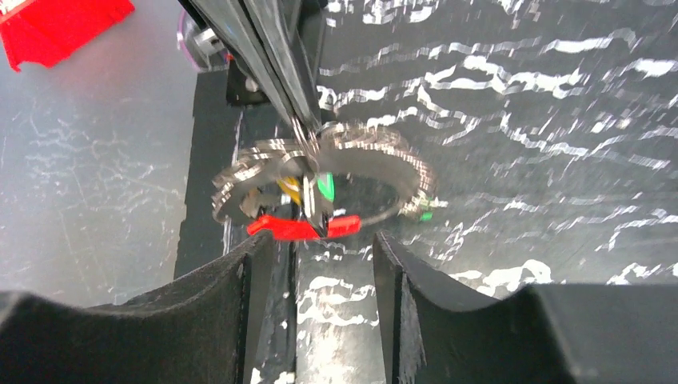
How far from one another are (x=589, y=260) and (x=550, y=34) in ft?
0.77

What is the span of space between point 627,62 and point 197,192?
45.1 cm

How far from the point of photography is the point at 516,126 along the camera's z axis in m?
0.33

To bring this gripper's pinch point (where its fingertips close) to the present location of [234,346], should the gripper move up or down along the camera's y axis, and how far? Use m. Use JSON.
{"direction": "down", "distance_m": 0.022}

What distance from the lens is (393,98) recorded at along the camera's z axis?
0.36 meters

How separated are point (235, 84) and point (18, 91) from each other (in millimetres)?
329

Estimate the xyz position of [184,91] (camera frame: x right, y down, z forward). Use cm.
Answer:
(-18.8, -12.6, 41.8)

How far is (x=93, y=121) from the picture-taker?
1.412 ft

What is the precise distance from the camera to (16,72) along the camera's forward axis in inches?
19.19

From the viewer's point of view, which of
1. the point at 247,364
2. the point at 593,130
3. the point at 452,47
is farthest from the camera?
the point at 452,47

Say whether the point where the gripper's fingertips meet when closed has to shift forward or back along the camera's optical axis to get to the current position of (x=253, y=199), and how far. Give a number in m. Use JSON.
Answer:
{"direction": "forward", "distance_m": 0.031}

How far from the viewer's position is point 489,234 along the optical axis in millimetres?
304

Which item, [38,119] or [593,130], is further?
[38,119]

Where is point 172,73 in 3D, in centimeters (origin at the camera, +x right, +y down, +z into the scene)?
(-21.0, -15.3, 43.2)

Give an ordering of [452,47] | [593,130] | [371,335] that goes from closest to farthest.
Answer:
[371,335] → [593,130] → [452,47]

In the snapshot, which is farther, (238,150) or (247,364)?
(238,150)

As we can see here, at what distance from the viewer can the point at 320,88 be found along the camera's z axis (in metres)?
0.39

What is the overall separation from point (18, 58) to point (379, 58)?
463 mm

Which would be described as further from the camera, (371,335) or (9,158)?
(9,158)

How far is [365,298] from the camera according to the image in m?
0.30

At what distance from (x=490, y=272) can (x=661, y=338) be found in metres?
0.29

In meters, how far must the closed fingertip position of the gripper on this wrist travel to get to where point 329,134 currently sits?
0.04

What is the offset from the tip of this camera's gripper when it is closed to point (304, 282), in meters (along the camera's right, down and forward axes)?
(-0.025, 0.063, 0.170)

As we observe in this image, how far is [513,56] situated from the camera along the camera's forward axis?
0.36 meters

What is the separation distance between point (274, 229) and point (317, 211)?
0.04 meters

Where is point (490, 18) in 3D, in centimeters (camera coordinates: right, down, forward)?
(16.5, -19.5, 37.7)

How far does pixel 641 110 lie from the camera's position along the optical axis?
316 millimetres
